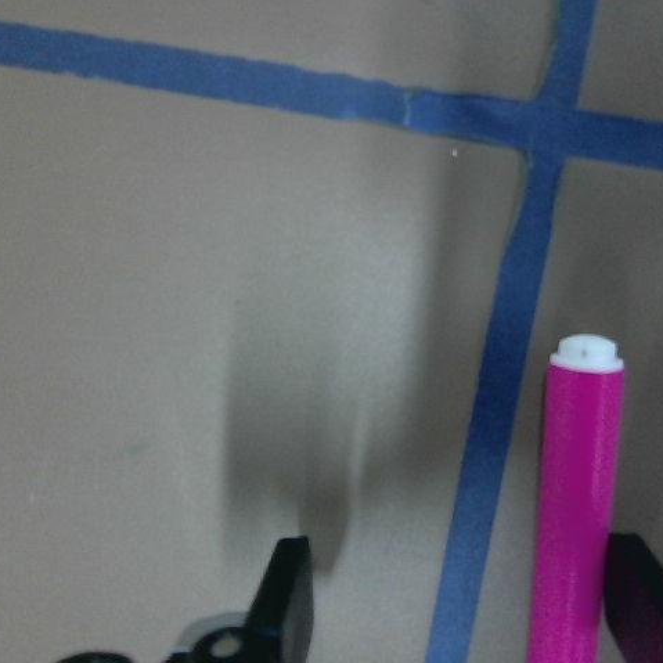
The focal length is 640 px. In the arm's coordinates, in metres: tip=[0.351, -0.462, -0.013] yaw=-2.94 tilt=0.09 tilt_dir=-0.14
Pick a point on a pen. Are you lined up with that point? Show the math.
Pen: at (586, 371)
Where the gripper would land: (456, 563)
Offset right in the image ≈ 0.029 m
Offset up in the image ≈ 0.050 m
Image right, in the arm's axes = (cos(yaw), sin(yaw)) = (cos(-2.94), sin(-2.94)) = (-0.980, -0.200)
Image up, in the arm's axes = (-sin(yaw), cos(yaw)) = (0.200, -0.980)
Move = offset right * image right + offset up * image up = 0.029 * (-0.980, -0.200) + 0.050 * (0.200, -0.980) = (-0.018, -0.055) m
New position = tip + move = (0.351, -0.462) + (-0.018, -0.055) = (0.333, -0.517) m
Length of the move = sqrt((-0.018)^2 + (-0.055)^2) = 0.058 m
Lined up (within 0.02 m)? 0.058 >= 0.02, so no
